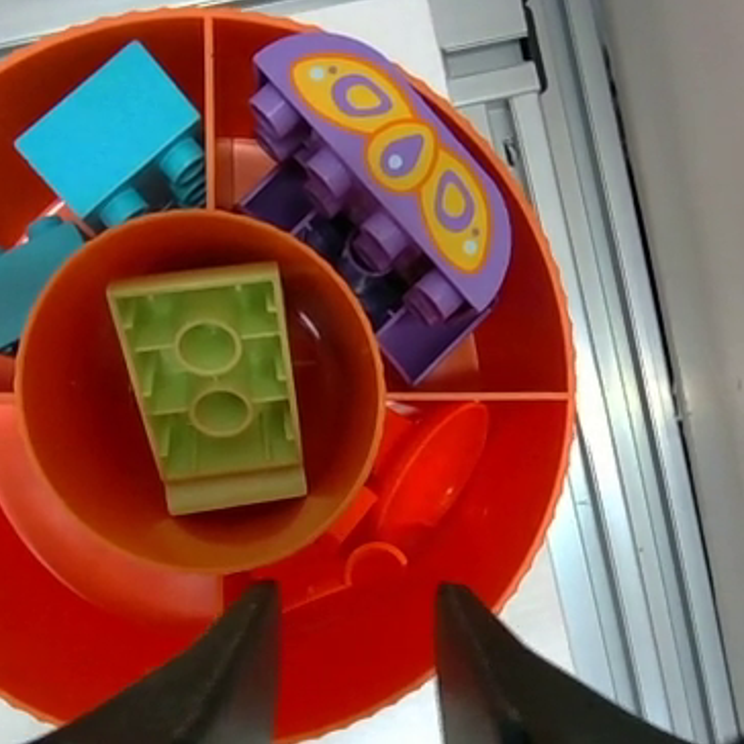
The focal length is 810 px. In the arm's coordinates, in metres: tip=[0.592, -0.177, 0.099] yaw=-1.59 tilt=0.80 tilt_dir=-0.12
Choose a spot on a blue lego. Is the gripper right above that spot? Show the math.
Blue lego: at (117, 148)
Going straight down, the gripper lands at: (339, 561)
Offset right in the picture ≈ -0.045 m
Offset up in the picture ≈ 0.086 m
Picture right, in the arm's axes = (cos(yaw), sin(yaw)) = (cos(-1.59), sin(-1.59)) = (-0.019, -1.000)
Picture up, in the arm's axes = (-sin(yaw), cos(yaw)) = (1.000, -0.019)
Move = offset right × picture right + offset up × picture up = -0.045 × (-0.019, -1.000) + 0.086 × (1.000, -0.019) = (0.087, 0.043) m
Target = tip + move = (0.592, -0.177) + (0.087, 0.043) = (0.679, -0.134) m
Distance to move = √(0.087² + 0.043²) = 0.097 m
Lined up (within 0.02 m)? 0.097 ≥ 0.02, so no
